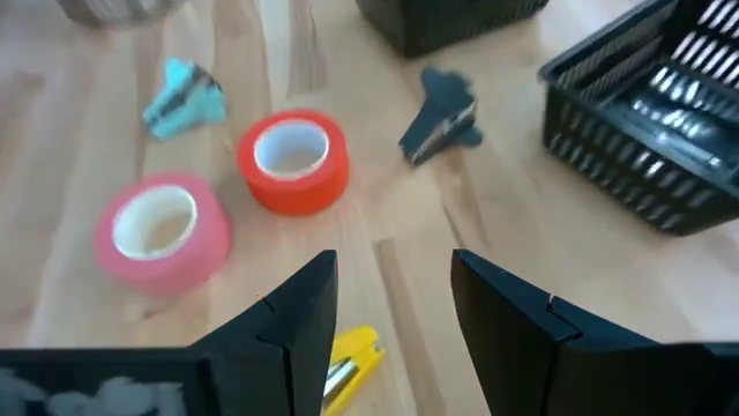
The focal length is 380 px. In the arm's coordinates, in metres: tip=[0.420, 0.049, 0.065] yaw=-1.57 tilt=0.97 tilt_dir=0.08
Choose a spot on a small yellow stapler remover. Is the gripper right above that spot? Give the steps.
Small yellow stapler remover: at (358, 353)
Where the gripper would land: (409, 343)
Error right in the picture ≈ -0.021 m
Error up in the picture ≈ -0.008 m
Picture right, in the arm's axes = (cos(yaw), sin(yaw)) = (cos(-1.57), sin(-1.57)) = (0.001, -1.000)
Picture up, in the arm's axes = (-sin(yaw), cos(yaw)) = (1.000, 0.001)
Move = error right · picture right + error up · picture up = -0.021 · (0.001, -1.000) + (-0.008) · (1.000, 0.001) = (-0.008, 0.021) m
New position = tip + move = (0.420, 0.049) + (-0.008, 0.021) = (0.412, 0.070) m
Distance to move = √((-0.008)² + 0.021²) = 0.022 m
Lined up (within 0.02 m)? 0.022 ≥ 0.02, so no
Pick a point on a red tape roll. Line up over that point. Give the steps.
Red tape roll: at (293, 157)
Where the gripper would land: (409, 343)
Error right in the picture ≈ -0.065 m
Error up in the picture ≈ 0.113 m
Picture right, in the arm's axes = (cos(yaw), sin(yaw)) = (cos(-1.57), sin(-1.57)) = (0.001, -1.000)
Picture up, in the arm's axes = (-sin(yaw), cos(yaw)) = (1.000, 0.001)
Move = error right · picture right + error up · picture up = -0.065 · (0.001, -1.000) + 0.113 · (1.000, 0.001) = (0.113, 0.065) m
New position = tip + move = (0.420, 0.049) + (0.113, 0.065) = (0.533, 0.114) m
Distance to move = √(0.113² + 0.065²) = 0.130 m
Lined up before the move (within 0.02 m)? 0.130 ≥ 0.02, so no
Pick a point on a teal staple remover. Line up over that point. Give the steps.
Teal staple remover: at (188, 104)
Where the gripper would land: (409, 343)
Error right in the picture ≈ -0.136 m
Error up in the picture ≈ 0.149 m
Picture right, in the arm's axes = (cos(yaw), sin(yaw)) = (cos(-1.57), sin(-1.57)) = (0.001, -1.000)
Picture up, in the arm's axes = (-sin(yaw), cos(yaw)) = (1.000, 0.001)
Move = error right · picture right + error up · picture up = -0.136 · (0.001, -1.000) + 0.149 · (1.000, 0.001) = (0.149, 0.136) m
New position = tip + move = (0.420, 0.049) + (0.149, 0.136) = (0.569, 0.185) m
Distance to move = √(0.149² + 0.136²) = 0.202 m
Lined up before the move (within 0.02 m)? 0.202 ≥ 0.02, so no
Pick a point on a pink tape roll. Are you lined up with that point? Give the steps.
Pink tape roll: at (163, 235)
Where the gripper would land: (409, 343)
Error right in the picture ≈ -0.135 m
Error up in the picture ≈ 0.060 m
Picture right, in the arm's axes = (cos(yaw), sin(yaw)) = (cos(-1.57), sin(-1.57)) = (0.001, -1.000)
Picture up, in the arm's axes = (-sin(yaw), cos(yaw)) = (1.000, 0.001)
Move = error right · picture right + error up · picture up = -0.135 · (0.001, -1.000) + 0.060 · (1.000, 0.001) = (0.060, 0.135) m
New position = tip + move = (0.420, 0.049) + (0.060, 0.135) = (0.480, 0.184) m
Distance to move = √(0.060² + 0.135²) = 0.148 m
Lined up (within 0.02 m)? 0.148 ≥ 0.02, so no
